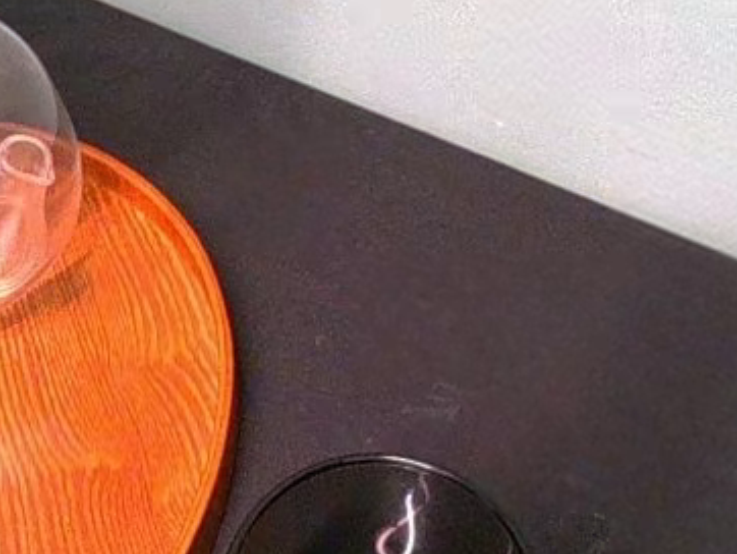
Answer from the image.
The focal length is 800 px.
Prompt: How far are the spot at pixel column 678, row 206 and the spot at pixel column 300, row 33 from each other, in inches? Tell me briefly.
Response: Around 7.8 in.

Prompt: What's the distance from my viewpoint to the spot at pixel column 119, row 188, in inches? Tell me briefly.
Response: About 13.5 in from the camera.

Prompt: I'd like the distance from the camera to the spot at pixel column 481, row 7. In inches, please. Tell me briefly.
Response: I'd estimate 13.3 in.

